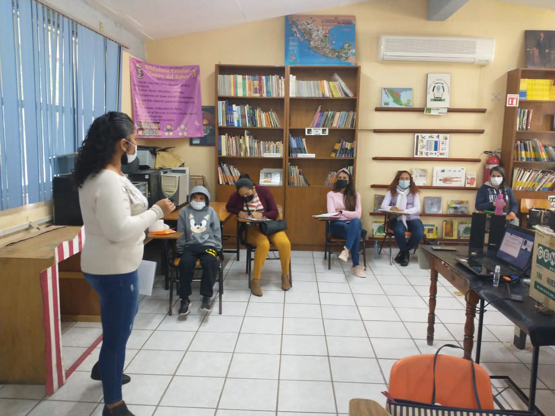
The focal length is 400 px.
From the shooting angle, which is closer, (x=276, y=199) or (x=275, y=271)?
(x=275, y=271)

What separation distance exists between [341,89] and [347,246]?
7.01ft

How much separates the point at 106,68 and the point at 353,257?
3395mm

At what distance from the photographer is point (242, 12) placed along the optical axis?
4.89 metres

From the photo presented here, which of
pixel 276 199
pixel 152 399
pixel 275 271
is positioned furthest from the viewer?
pixel 276 199

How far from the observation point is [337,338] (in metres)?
3.03

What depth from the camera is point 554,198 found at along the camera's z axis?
5293 millimetres

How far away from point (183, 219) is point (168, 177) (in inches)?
42.9

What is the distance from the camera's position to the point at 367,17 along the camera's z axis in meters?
5.35

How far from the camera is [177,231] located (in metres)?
3.61

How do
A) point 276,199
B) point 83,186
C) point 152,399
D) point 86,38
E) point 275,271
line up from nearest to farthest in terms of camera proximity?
point 83,186 → point 152,399 → point 86,38 → point 275,271 → point 276,199

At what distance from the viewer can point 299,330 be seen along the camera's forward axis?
3.15 metres

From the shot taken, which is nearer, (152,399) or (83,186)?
(83,186)

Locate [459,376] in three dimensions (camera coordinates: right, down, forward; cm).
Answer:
(65, 60, 142)

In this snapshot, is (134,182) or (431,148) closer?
(134,182)

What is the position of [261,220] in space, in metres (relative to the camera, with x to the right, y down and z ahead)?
(-0.16, 0.13, 4.02)

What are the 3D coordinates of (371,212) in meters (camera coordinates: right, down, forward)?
(1.34, 0.07, 5.69)

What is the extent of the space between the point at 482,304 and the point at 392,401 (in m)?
1.39

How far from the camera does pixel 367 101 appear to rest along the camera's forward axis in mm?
5500

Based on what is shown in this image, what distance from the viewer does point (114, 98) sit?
437 cm

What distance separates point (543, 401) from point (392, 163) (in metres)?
3.76

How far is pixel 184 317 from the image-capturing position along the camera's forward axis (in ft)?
11.1

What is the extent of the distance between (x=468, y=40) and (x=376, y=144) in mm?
1758
